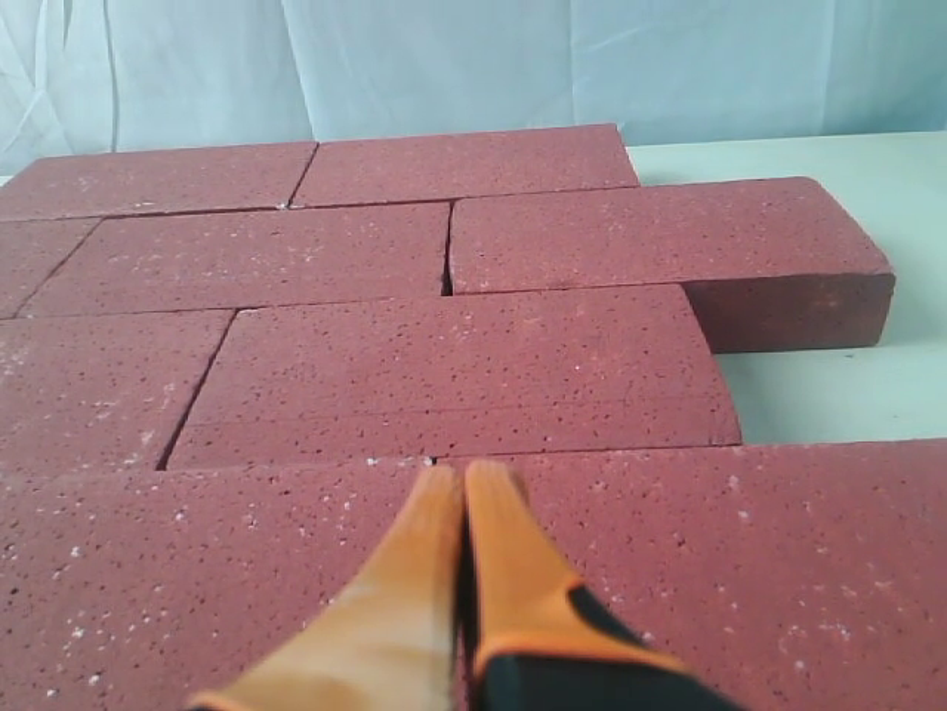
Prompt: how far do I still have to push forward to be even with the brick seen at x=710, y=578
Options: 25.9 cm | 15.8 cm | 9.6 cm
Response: 9.6 cm

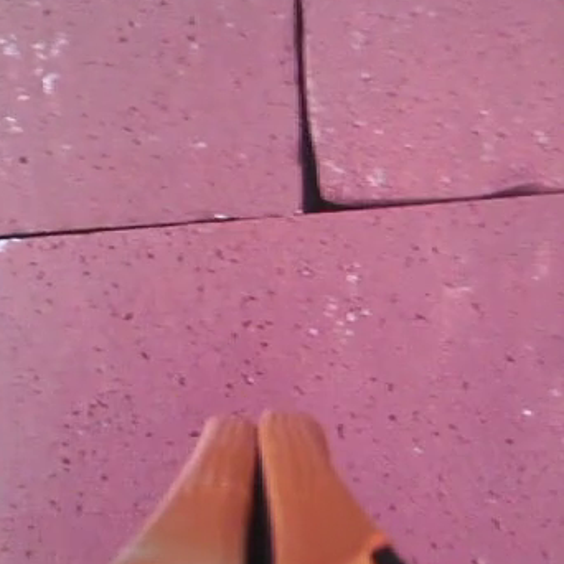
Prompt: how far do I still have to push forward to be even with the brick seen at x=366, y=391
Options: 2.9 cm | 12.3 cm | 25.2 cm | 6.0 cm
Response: 12.3 cm

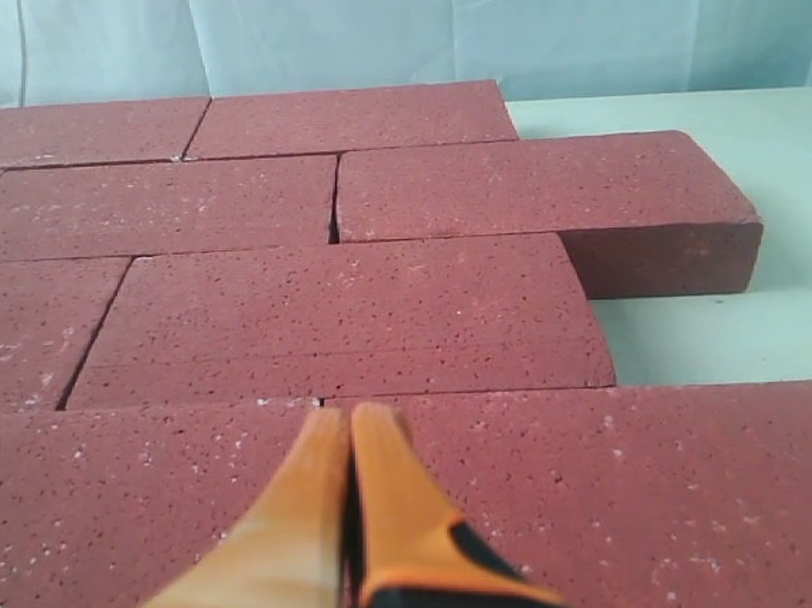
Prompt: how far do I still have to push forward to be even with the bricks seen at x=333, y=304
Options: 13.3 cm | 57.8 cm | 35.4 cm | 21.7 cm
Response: 21.7 cm

